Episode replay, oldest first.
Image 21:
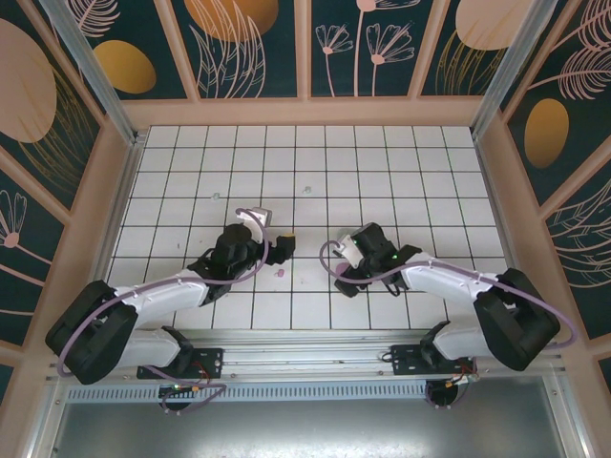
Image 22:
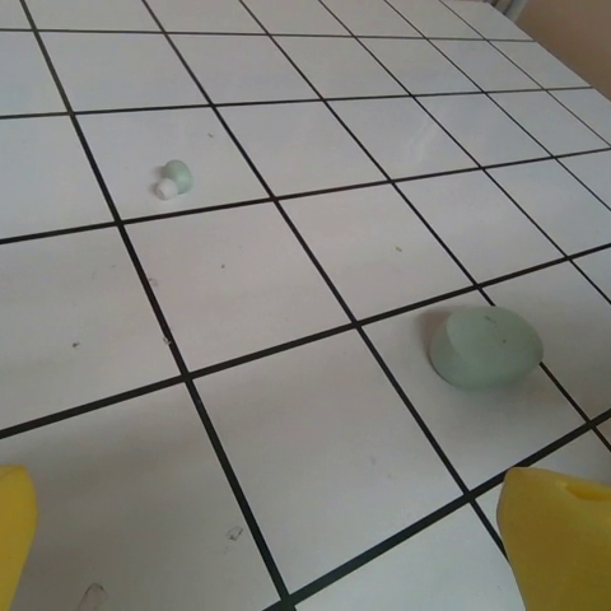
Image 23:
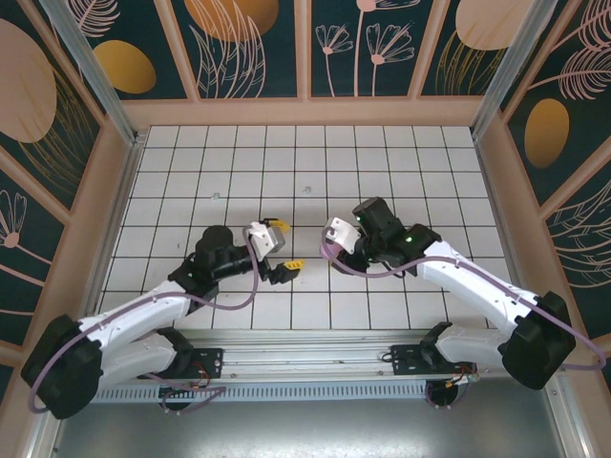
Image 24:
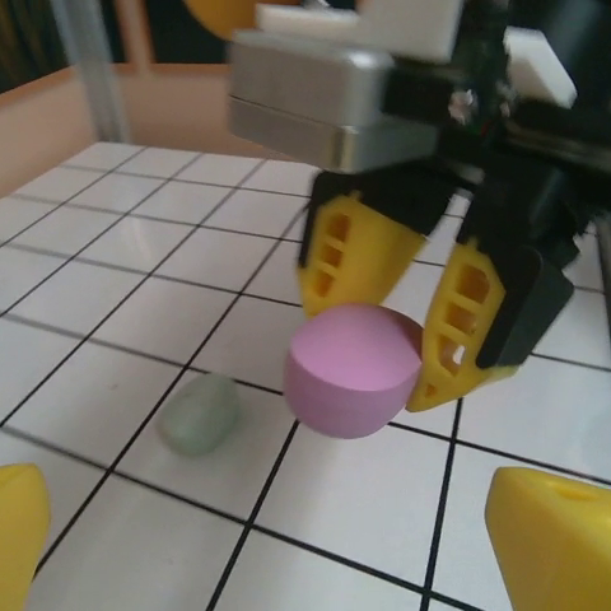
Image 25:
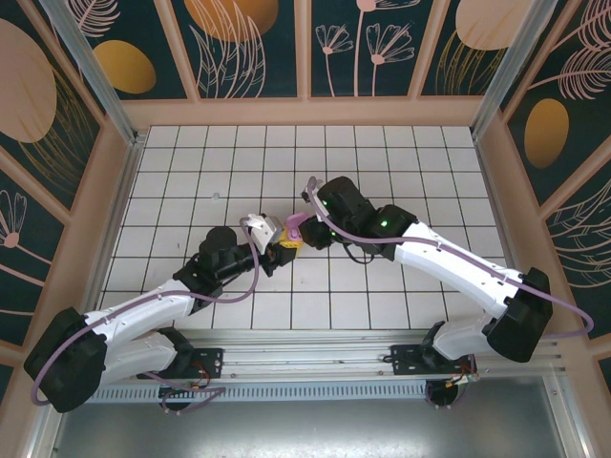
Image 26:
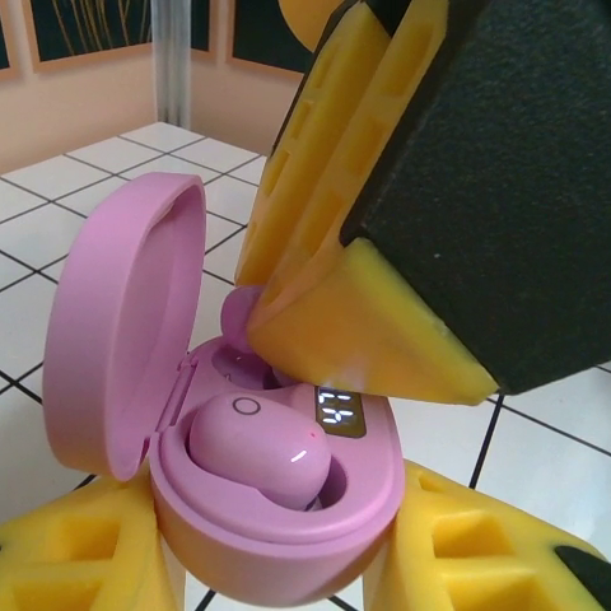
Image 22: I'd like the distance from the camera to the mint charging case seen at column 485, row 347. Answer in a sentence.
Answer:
The range from the camera to the mint charging case seen at column 485, row 347 is 0.256 m.
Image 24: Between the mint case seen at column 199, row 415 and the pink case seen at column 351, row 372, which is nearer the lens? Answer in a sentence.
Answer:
In the depth comparison of the pink case seen at column 351, row 372 and the mint case seen at column 199, row 415, the closer one is the pink case.
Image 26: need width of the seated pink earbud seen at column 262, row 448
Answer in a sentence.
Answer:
For the seated pink earbud seen at column 262, row 448, the width is 0.014 m.
